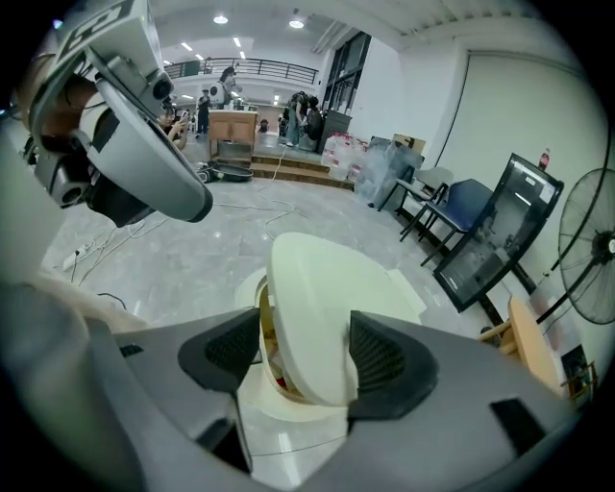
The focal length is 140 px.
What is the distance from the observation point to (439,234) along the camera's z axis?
126.9cm

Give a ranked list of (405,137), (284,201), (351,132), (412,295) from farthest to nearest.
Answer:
(351,132)
(405,137)
(284,201)
(412,295)

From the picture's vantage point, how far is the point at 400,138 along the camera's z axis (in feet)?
5.09

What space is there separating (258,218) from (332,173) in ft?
4.82

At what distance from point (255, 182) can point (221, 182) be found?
0.37 m

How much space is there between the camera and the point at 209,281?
57.7 centimetres

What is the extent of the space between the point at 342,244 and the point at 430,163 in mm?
1730

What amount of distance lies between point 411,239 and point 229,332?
1.68 m

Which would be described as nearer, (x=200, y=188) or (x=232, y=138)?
(x=200, y=188)

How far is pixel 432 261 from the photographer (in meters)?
1.08

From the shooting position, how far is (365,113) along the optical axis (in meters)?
2.23

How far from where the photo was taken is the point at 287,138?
8.690 feet

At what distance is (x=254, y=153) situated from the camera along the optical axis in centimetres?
185.1

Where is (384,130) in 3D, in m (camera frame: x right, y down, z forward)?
(1.317, -1.840, 1.852)

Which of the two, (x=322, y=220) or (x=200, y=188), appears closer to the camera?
(x=200, y=188)

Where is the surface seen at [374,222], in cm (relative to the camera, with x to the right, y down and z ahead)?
(69.9, -19.8, 136.7)

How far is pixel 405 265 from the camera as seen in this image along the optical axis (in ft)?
3.12
